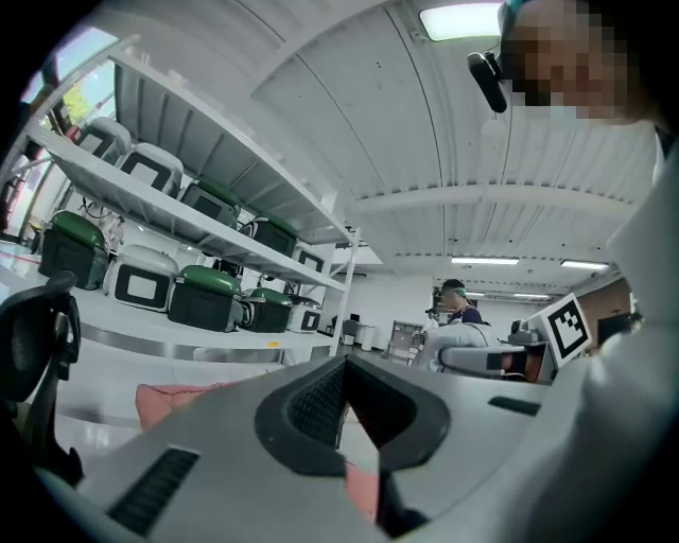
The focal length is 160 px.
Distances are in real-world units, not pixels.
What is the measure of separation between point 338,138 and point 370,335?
4463 millimetres

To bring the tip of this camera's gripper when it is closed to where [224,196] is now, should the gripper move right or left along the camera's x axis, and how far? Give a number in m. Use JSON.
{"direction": "left", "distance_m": 0.586}

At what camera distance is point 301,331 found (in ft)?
3.504

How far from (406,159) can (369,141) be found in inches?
17.44

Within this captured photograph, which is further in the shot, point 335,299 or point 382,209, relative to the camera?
point 335,299

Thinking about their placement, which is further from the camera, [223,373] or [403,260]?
[403,260]

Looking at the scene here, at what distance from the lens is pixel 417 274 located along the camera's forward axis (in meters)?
4.569

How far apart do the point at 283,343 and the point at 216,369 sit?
635 millimetres

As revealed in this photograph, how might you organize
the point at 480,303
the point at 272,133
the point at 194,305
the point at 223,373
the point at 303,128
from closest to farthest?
the point at 194,305 < the point at 223,373 < the point at 272,133 < the point at 303,128 < the point at 480,303

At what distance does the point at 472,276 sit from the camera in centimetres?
387.9

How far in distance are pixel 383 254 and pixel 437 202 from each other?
6.029 feet

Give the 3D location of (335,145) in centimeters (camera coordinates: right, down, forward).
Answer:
(-7.6, -139.3, 147.8)

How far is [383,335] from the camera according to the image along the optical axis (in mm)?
4434

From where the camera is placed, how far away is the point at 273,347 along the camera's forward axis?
72.2cm

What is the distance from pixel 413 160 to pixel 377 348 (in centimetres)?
454.8

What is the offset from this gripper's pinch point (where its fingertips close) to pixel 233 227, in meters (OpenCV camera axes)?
(-0.573, -0.290, 0.613)

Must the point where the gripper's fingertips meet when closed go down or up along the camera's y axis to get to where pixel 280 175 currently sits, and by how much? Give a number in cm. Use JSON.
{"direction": "up", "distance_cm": 55.7}

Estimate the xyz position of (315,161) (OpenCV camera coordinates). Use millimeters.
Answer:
(-300, -1235, 1551)

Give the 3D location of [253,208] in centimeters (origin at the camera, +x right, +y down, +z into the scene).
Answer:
(-72.1, -52.1, 113.9)

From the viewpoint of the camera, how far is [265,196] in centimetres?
96.8

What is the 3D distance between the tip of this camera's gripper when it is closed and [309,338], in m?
0.959

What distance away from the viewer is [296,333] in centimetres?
102.9

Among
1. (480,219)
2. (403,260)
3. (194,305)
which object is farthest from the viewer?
(403,260)

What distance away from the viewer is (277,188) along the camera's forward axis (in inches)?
34.27

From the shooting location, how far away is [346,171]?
1.811 m

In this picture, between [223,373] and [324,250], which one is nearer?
[223,373]

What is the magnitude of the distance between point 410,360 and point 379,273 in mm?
2686
